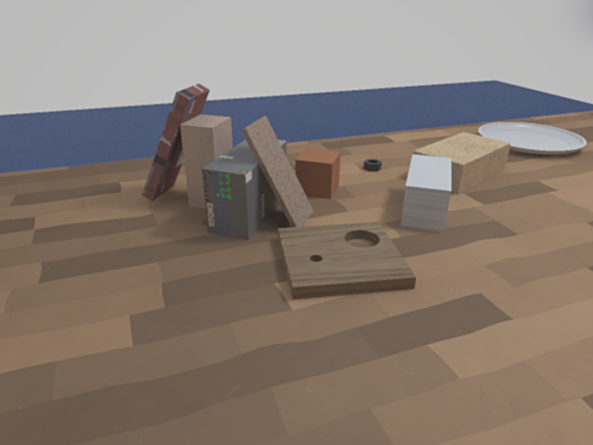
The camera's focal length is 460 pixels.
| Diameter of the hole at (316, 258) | 1.1 cm |
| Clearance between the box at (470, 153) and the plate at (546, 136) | 6.0 cm |
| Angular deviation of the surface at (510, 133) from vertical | 88 degrees |
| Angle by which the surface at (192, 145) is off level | 90 degrees |
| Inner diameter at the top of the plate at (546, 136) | 13.5 cm |
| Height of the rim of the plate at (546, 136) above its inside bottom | 1.0 cm |
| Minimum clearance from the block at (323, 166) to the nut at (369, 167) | 6.0 cm |
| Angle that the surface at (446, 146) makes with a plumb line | 90 degrees |
